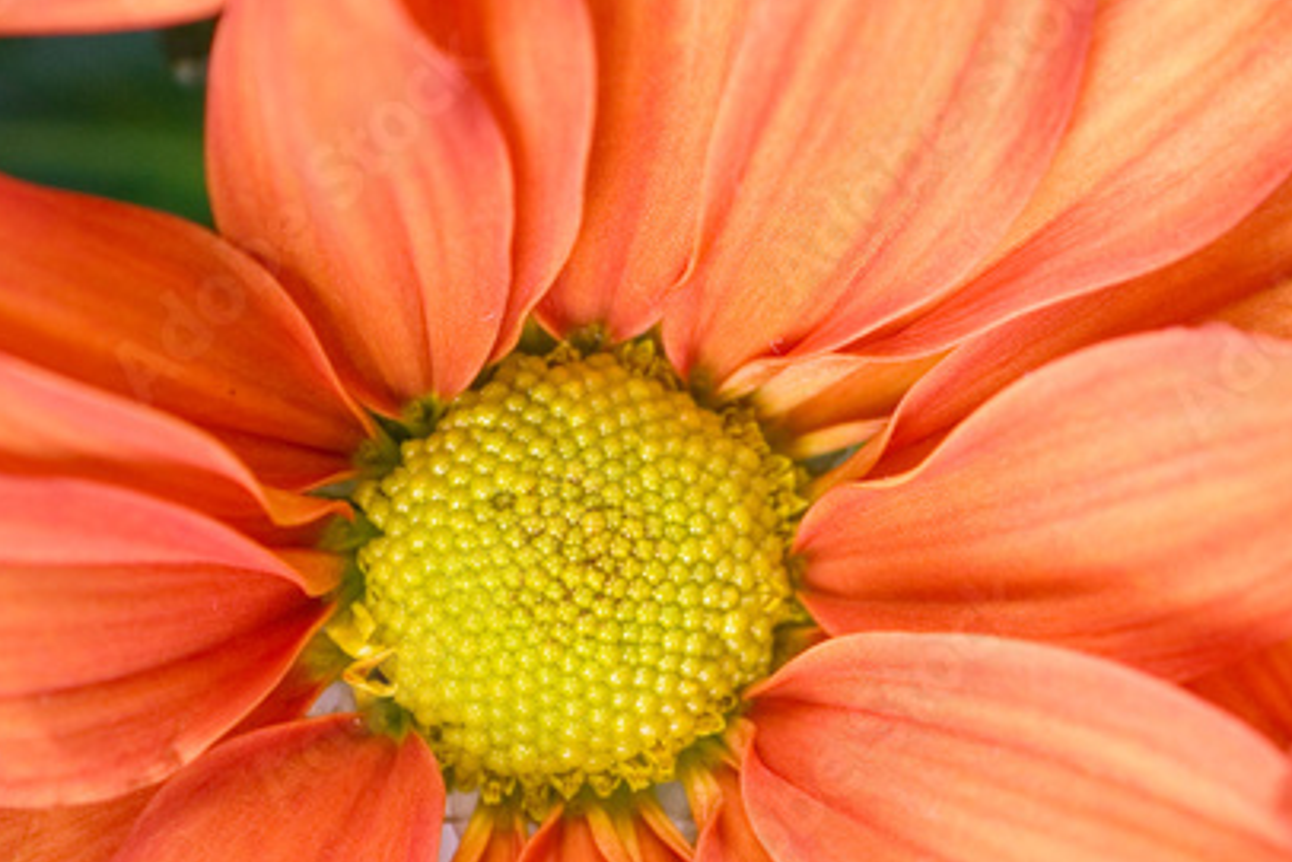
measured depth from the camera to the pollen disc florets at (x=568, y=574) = 13.3 centimetres.
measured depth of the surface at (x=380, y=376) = 13.3 centimetres.
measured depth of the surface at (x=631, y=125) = 12.8 centimetres.
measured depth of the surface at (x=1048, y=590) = 12.9 centimetres.
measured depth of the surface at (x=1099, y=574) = 12.7 centimetres.
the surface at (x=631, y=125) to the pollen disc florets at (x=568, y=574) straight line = 1.6 centimetres.
